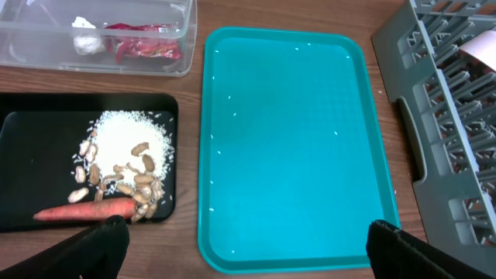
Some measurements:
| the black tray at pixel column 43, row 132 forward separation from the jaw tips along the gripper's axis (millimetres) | 263 |
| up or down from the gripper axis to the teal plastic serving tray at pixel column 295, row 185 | down |
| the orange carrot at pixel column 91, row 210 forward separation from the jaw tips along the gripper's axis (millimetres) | 177 |
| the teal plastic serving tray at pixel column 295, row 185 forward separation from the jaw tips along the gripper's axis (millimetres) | 251 |
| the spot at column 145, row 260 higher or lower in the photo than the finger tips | lower |
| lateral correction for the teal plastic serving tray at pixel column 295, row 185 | right |
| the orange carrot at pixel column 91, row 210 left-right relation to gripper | left |
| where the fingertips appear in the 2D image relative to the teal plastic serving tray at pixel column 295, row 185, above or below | below |
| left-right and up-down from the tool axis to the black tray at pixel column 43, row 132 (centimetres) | 30.3 to the left, 8.0 down |
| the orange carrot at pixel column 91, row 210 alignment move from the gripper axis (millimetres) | 201 to the left, 150 down |
